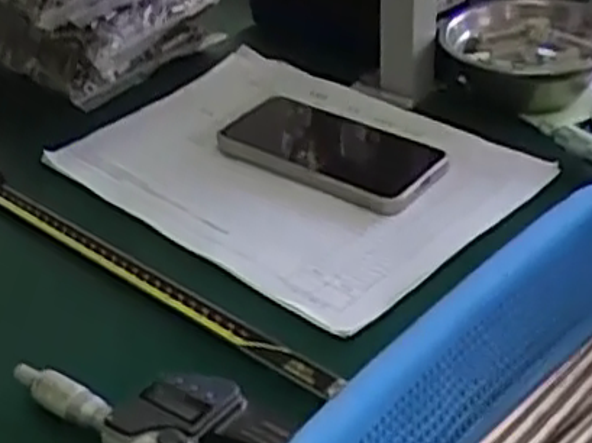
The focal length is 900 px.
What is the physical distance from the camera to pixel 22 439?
0.455 m

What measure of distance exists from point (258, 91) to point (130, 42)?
0.108 metres

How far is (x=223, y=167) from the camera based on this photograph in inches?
24.11

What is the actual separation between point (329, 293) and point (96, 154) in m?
0.220

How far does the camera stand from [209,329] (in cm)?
48.5

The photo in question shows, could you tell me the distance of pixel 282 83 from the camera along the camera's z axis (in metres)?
0.699

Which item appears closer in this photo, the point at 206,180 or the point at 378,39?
the point at 206,180

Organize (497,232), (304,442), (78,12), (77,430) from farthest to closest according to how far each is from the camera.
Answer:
(78,12), (497,232), (77,430), (304,442)

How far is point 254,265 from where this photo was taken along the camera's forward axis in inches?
20.63

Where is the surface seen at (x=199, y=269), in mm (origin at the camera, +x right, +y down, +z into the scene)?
(-57, 29, 527)

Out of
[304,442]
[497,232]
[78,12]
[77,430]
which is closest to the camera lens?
[304,442]

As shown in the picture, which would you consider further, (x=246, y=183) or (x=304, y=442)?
(x=246, y=183)

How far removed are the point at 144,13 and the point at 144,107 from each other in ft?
0.245

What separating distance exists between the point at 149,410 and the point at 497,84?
34.8 centimetres

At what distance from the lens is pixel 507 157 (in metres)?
0.611

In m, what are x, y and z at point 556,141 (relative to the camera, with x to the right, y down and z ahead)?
(0.172, -0.053, 0.605)

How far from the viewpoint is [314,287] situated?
0.509 metres

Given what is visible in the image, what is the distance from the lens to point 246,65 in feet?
2.311

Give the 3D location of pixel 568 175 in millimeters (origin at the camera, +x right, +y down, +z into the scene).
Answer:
(176, -30, 595)

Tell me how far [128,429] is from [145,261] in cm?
14.6

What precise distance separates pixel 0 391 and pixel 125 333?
81 mm

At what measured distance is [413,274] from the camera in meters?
0.515

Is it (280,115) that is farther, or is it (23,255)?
(280,115)
